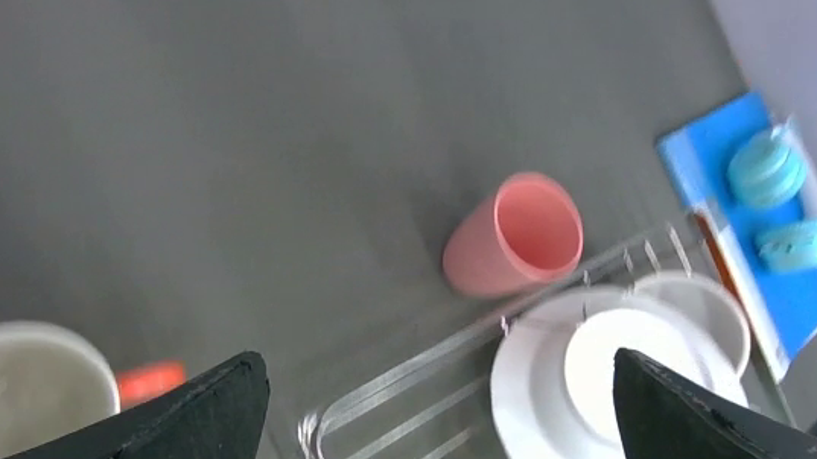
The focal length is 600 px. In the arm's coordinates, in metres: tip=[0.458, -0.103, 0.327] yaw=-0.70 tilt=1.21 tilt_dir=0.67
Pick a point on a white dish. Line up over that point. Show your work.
White dish: at (702, 298)
Spot straight below the gripper: (230, 427)
Offset right in the picture: about 0.353 m
Offset up in the picture: about 0.112 m
Picture right, in the arm's axes = (cos(yaw), sin(yaw)) = (cos(-0.70), sin(-0.70)) = (0.765, -0.644)
Picture up, in the arm's axes = (-sin(yaw), cos(yaw)) = (0.644, 0.765)
Move = offset right * picture right + offset up * picture up = 0.353 * (0.765, -0.644) + 0.112 * (0.644, 0.765) = (0.342, -0.142) m
Target = tip + move = (0.458, -0.103) + (0.342, -0.142) = (0.800, -0.245) m
Distance to move = sqrt(0.342^2 + (-0.142)^2) = 0.370 m
Lined up before moving (within 0.02 m)? 0.370 >= 0.02, so no
